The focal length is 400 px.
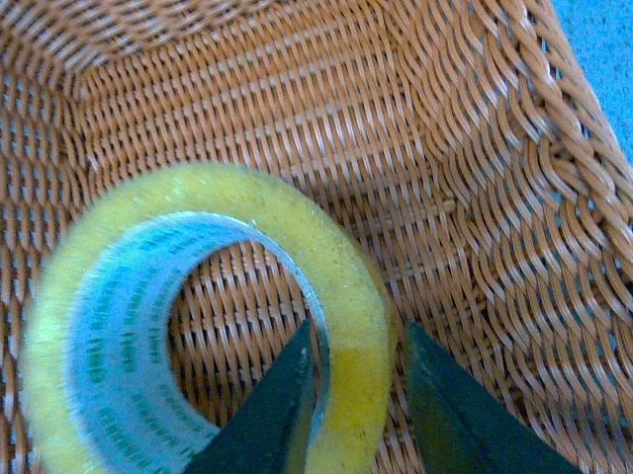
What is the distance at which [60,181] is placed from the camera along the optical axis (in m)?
0.187

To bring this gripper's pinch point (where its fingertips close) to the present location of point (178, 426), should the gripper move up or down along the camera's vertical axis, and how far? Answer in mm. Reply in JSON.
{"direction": "down", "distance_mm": 43}

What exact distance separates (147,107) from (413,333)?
0.584 ft

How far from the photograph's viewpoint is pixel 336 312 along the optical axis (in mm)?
102

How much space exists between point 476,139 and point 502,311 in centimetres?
6.7

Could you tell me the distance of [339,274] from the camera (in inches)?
4.07

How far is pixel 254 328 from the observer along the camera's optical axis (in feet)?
0.551

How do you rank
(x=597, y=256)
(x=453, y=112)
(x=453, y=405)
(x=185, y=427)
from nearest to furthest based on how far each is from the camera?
1. (x=453, y=405)
2. (x=597, y=256)
3. (x=185, y=427)
4. (x=453, y=112)

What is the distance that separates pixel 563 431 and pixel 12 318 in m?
0.208

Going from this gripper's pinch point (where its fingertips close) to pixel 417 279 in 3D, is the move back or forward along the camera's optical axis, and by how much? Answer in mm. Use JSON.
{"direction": "forward", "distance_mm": 63}

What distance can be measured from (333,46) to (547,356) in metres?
0.166

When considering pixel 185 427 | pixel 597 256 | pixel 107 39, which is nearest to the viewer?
pixel 597 256

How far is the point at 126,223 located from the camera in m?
0.116

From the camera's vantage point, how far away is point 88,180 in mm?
198

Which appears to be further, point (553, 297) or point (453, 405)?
point (553, 297)

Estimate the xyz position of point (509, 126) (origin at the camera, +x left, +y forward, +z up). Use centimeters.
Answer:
(-6.8, 13.8, 4.1)

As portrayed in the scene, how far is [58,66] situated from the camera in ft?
0.666

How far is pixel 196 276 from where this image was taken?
0.580 feet

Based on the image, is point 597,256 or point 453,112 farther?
point 453,112

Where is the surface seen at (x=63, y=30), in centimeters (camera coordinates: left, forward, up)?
(12.8, 19.8, 10.7)

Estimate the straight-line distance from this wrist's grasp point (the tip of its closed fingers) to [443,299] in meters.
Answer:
0.075

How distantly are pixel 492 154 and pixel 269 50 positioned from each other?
12.4 cm

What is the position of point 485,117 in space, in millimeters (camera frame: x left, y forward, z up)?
(-63, 147, 47)

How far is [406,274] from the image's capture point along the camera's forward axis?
165 mm

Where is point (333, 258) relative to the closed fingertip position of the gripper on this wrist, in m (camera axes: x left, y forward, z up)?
(0.003, 0.004, 0.018)

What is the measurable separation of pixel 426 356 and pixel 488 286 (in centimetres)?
8.3

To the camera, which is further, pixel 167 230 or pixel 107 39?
pixel 107 39
